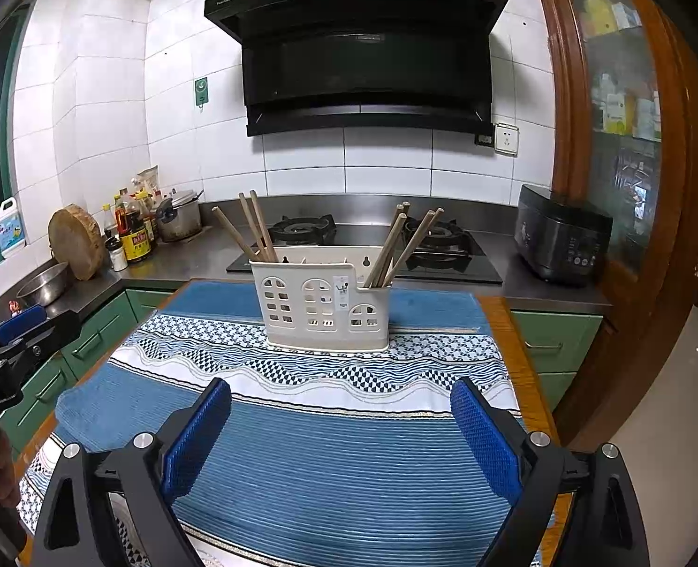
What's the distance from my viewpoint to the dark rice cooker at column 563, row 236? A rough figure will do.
58 centimeters
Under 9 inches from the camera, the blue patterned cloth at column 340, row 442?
no
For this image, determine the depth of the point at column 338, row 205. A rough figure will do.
109 centimeters
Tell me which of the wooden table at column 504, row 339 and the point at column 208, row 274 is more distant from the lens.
the point at column 208, row 274
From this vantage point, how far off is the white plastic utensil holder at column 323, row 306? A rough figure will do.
39 centimeters
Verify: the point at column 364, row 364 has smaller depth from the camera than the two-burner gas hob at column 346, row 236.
yes
